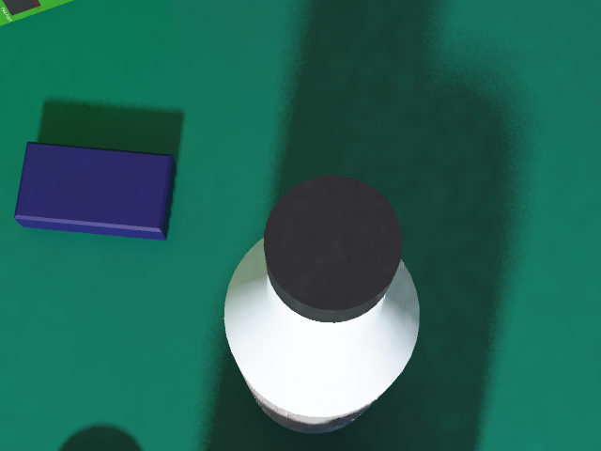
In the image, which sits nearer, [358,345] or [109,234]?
[358,345]

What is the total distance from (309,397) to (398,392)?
6.04 inches

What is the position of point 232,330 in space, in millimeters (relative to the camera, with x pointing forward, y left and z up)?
(294, 20, -31)

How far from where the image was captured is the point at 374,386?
29.0 centimetres

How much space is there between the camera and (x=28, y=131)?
1.518 feet

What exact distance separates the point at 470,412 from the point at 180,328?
0.133m

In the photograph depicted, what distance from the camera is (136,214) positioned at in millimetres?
434

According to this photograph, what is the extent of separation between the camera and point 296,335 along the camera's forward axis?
0.255m

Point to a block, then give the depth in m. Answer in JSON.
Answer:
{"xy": [96, 191], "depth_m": 0.437}

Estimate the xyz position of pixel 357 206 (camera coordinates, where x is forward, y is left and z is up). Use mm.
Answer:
(214, -12, 4)

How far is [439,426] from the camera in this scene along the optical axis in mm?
430

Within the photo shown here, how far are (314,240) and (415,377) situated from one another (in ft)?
0.775

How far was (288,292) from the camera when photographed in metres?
0.209

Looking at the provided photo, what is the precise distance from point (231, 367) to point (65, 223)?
0.318 feet

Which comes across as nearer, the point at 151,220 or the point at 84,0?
the point at 151,220

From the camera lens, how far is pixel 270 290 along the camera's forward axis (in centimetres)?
24.2

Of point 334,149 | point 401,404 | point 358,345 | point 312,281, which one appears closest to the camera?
point 312,281

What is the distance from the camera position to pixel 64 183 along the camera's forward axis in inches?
17.22
